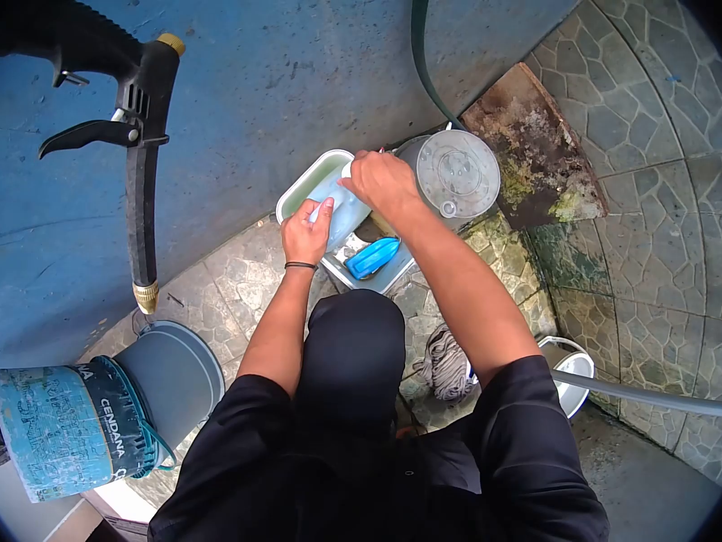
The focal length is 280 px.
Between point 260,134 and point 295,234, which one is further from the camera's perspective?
point 295,234

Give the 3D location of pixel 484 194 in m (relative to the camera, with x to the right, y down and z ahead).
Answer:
(0.266, -0.165, 0.546)

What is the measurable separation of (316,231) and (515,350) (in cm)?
31.8

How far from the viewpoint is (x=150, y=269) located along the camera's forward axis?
0.144 m

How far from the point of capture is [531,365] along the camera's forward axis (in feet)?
0.731

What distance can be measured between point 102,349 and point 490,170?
139.7 centimetres

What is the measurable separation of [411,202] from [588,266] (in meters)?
0.591

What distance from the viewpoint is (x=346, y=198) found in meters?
0.452

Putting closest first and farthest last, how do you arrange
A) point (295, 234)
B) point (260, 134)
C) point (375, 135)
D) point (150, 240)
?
1. point (150, 240)
2. point (260, 134)
3. point (295, 234)
4. point (375, 135)

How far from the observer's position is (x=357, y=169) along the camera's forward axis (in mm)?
360

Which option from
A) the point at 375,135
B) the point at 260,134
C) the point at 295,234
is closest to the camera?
the point at 260,134

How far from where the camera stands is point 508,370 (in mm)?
228

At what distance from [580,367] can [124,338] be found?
1.572 metres

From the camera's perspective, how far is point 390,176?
34.2 centimetres

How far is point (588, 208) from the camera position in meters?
0.448

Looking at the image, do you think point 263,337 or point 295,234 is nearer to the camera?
point 263,337

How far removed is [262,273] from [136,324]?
0.514m

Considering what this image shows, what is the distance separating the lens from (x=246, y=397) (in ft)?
0.932

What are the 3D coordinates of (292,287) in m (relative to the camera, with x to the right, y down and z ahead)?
(-0.102, 0.025, 0.405)

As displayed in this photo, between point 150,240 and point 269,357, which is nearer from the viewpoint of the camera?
point 150,240

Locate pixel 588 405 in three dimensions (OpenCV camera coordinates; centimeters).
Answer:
(87.5, 50.5, 70.2)

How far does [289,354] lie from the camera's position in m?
0.356

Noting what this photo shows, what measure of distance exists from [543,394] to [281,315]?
337 millimetres
